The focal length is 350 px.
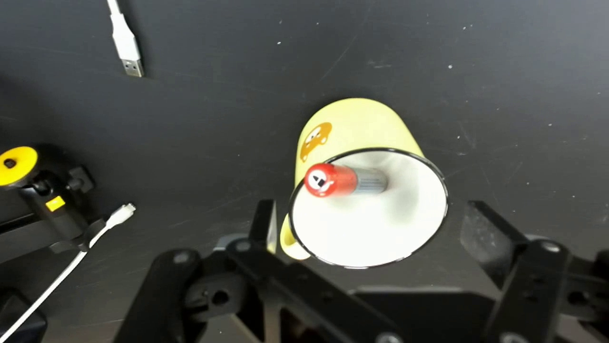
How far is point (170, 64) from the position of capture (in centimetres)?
24.3

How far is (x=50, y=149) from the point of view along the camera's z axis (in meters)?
0.280

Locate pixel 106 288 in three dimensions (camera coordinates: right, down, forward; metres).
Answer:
(-0.217, 0.126, 0.381)

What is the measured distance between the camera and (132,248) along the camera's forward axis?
346mm

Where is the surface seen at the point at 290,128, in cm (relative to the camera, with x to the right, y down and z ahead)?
(-1.2, -3.5, 27.3)

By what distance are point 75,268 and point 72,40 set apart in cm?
24.3

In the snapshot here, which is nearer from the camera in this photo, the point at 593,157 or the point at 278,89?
the point at 278,89

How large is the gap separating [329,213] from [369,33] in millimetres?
123

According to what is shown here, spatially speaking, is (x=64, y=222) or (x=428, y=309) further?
(x=64, y=222)

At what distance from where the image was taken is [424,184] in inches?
7.85

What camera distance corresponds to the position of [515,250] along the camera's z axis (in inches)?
4.85

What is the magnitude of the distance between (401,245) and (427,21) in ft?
0.484

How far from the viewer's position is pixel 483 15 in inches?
8.97

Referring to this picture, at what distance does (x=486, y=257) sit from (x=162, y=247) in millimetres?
300

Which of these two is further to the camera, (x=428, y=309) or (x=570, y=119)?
(x=570, y=119)

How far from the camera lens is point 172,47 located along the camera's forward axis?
0.776ft

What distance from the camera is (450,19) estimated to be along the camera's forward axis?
229mm
